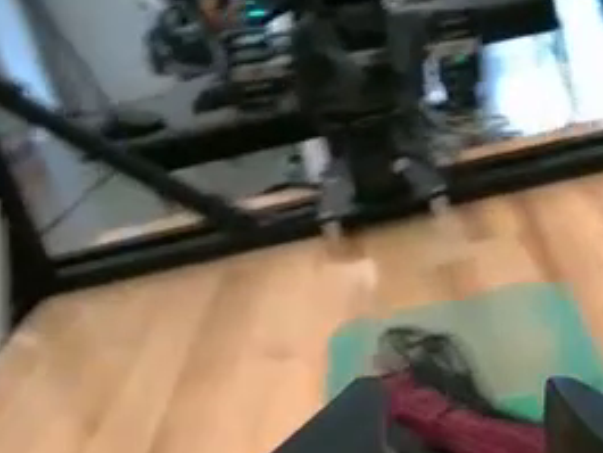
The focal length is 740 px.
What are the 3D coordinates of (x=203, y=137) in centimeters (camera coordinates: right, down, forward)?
(-13.5, -12.6, 110.1)

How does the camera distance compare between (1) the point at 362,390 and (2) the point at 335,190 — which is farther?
(2) the point at 335,190

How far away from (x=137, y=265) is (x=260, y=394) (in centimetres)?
32.6

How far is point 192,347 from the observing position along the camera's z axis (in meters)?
0.582

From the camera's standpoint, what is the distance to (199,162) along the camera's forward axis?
3.683ft

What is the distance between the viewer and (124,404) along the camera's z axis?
0.527m

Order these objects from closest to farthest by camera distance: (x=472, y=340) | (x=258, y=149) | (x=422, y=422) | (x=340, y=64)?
(x=422, y=422) < (x=472, y=340) < (x=340, y=64) < (x=258, y=149)

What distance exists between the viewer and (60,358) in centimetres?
63.5

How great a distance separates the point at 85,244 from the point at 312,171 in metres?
0.287

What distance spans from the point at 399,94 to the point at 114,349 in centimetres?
31.3

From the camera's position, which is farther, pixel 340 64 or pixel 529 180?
pixel 529 180

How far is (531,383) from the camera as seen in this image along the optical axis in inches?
13.89

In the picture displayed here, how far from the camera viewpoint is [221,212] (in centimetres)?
74.9

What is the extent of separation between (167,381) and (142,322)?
12.8 cm

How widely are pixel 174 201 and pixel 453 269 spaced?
0.300 meters

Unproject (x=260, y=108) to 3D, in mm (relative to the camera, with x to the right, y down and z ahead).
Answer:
(-55, -171, 1105)

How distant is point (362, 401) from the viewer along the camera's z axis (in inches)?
3.68

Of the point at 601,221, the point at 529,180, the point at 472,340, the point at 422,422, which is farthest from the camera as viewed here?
the point at 529,180

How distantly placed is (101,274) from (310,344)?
32.5 centimetres

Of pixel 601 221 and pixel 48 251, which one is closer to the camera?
pixel 601 221

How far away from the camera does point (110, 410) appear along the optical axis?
52.6cm

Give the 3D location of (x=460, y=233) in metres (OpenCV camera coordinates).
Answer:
(0.144, 0.006, 0.648)

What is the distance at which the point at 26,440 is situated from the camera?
0.518 metres
